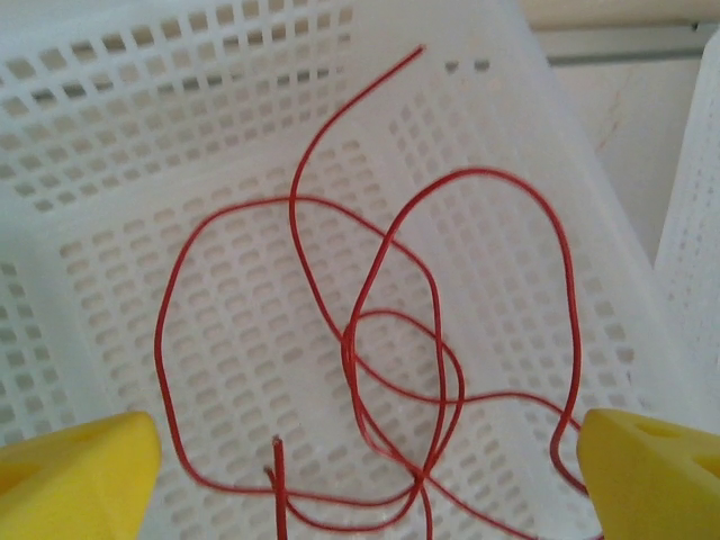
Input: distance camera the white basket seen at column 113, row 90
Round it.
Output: From where the picture was taken, the white basket seen at column 113, row 90 is about 18 cm away.
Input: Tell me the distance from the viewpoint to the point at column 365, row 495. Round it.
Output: From where the picture was taken, the point at column 365, row 495 is about 23 cm away.
